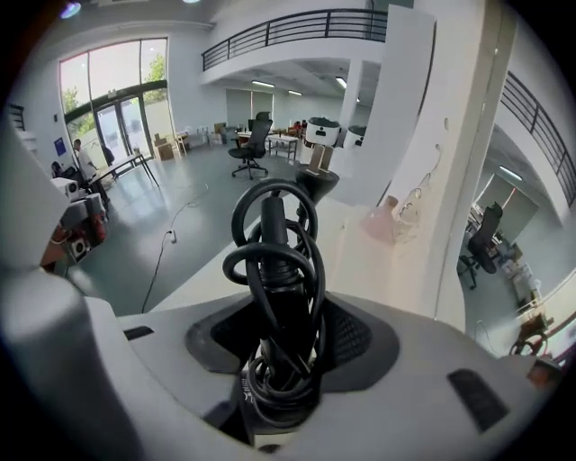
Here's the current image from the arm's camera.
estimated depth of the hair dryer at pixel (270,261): 81mm.
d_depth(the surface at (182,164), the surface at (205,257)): 1835mm.
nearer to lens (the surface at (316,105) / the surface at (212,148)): The surface at (212,148).
